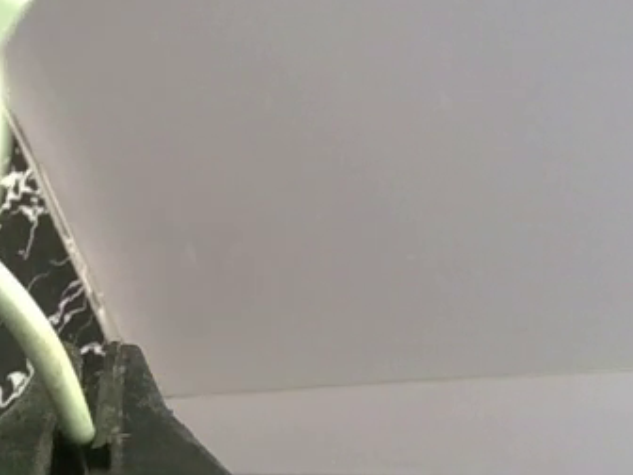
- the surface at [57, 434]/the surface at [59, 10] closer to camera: The surface at [57, 434]
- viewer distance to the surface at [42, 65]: 75.0 centimeters
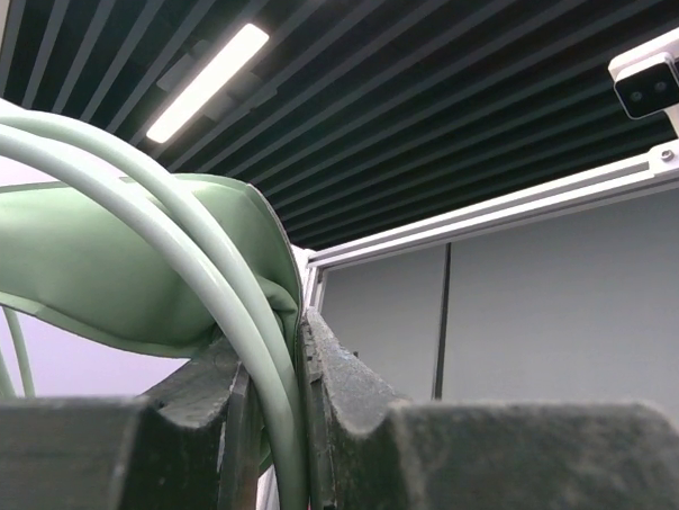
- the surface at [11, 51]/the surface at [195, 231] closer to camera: The surface at [195, 231]
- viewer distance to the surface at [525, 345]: 282.5 centimeters
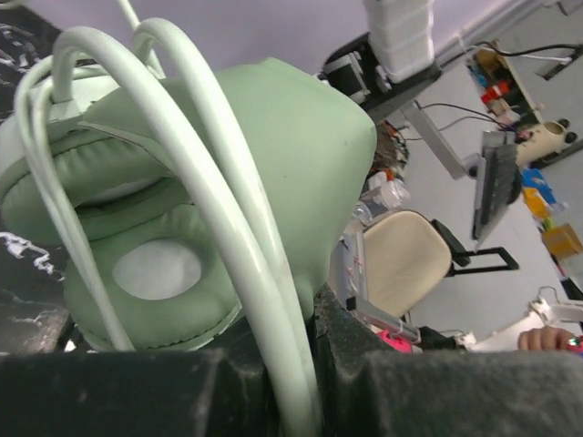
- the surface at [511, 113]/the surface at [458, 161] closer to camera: The surface at [458, 161]
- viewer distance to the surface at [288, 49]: 69.1 centimeters
